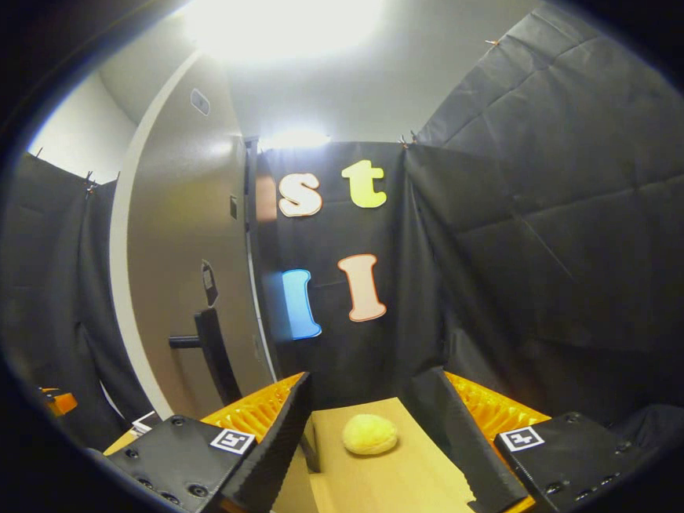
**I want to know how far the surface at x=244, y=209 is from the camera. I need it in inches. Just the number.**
16.8

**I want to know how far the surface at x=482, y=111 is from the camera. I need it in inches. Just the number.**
19.7

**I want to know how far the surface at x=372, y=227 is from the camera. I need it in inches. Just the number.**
38.4

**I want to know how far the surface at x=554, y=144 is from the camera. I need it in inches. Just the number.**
12.3

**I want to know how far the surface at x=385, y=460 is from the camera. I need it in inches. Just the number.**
18.0

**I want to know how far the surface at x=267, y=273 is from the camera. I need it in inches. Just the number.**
19.4

